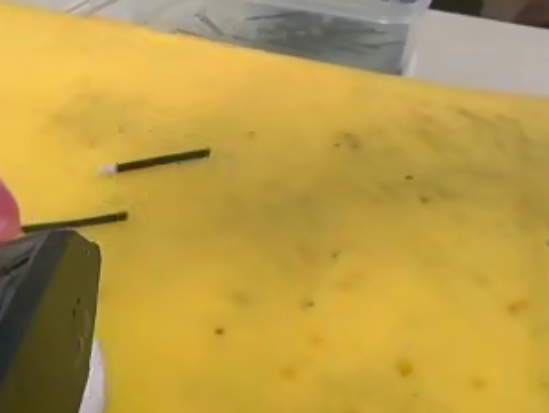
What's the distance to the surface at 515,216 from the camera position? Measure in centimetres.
approximately 32 centimetres
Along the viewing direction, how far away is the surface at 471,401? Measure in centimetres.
approximately 23 centimetres
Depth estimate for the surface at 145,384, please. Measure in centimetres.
approximately 22 centimetres
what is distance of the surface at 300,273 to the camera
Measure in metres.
approximately 0.28 metres
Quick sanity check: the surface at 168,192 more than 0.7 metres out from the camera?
no
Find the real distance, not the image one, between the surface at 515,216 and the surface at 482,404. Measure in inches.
approximately 5 inches
